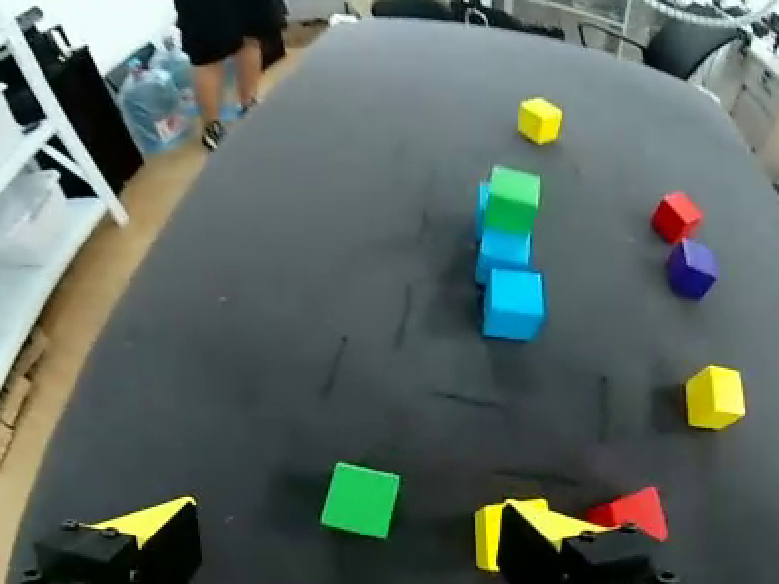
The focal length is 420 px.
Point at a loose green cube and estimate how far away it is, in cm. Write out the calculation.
Position in the image: (360, 499)
Edges: (327, 493), (395, 508)
Size in pixels = √((395 - 327)² + (508 - 493)²) = 70 px
Actual size ≈ 3.1 cm
Distance = focal length · actual size / size in pixels = 420 · 3.1 / 70 = 18.6 cm
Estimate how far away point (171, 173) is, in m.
1.527
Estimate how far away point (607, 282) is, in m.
0.251
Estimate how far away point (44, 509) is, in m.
0.211
